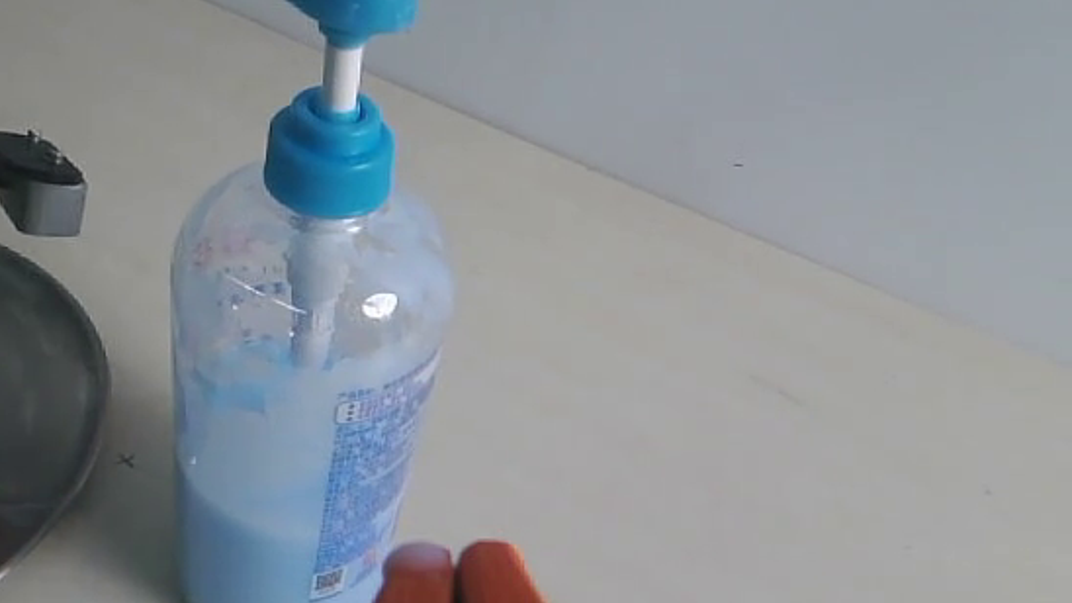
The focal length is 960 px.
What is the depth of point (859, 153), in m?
0.57
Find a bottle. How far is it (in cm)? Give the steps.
Location: (313, 290)
Endpoints: (173, 282), (450, 282)
Apparent size = 450 - 173 = 277 px
True size ~ 8.1 cm
Depth = focal length * true size / apparent size = 960 * 8.1 / 277 = 28.1 cm
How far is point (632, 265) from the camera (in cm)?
59.3
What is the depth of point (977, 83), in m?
0.52
